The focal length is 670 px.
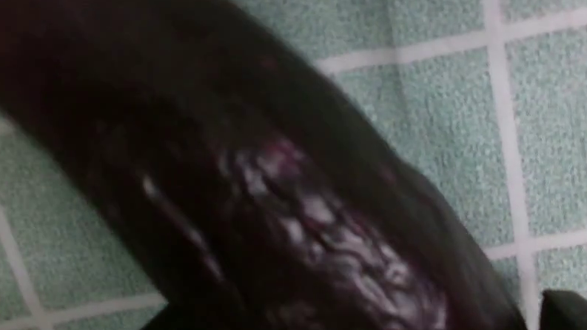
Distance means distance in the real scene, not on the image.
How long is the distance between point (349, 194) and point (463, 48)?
3.3cm

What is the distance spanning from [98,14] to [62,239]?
1.95 inches

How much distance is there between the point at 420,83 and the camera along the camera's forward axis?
0.341 ft

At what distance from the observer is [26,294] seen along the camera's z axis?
0.128 m

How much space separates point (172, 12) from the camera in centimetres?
8.8

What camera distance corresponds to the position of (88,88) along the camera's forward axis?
8.8 cm

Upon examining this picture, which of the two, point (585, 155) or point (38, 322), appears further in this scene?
point (38, 322)

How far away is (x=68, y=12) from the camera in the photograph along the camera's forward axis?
0.290 feet

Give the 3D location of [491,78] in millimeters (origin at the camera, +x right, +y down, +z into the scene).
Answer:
(31, -13, 102)

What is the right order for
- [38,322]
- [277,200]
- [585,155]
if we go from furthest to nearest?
[38,322]
[585,155]
[277,200]

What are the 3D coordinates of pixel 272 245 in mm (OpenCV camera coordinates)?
(-3, 10, 82)

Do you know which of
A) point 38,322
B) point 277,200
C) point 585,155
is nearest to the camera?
point 277,200

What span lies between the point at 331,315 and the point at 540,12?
54 millimetres

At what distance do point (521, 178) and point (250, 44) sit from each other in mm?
50

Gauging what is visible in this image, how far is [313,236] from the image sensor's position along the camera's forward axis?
0.268 feet

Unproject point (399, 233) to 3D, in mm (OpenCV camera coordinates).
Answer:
(13, 9, 85)

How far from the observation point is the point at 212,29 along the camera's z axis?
8.8 centimetres

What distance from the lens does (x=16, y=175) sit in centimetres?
11.8

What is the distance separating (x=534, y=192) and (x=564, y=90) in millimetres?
18

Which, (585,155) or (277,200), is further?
(585,155)

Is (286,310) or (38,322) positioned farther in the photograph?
(38,322)

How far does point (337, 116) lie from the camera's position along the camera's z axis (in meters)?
0.090

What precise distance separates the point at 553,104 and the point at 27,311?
10.0cm
